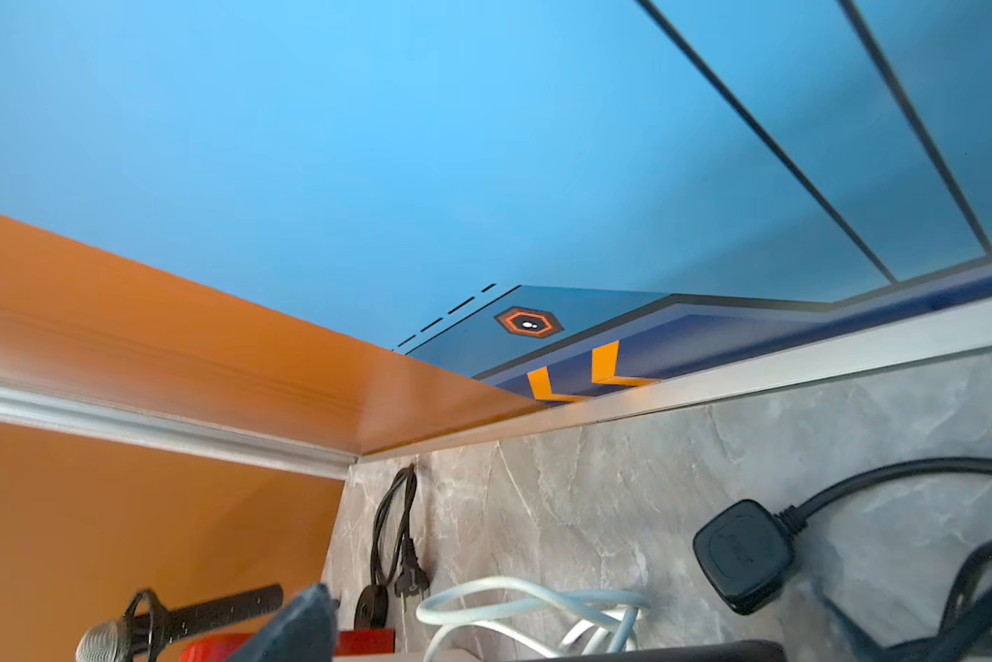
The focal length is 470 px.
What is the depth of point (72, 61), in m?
0.17
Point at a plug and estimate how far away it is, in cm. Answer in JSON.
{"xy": [744, 551], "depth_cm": 24.4}
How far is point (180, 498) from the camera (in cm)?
77.7
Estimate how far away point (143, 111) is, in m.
0.19
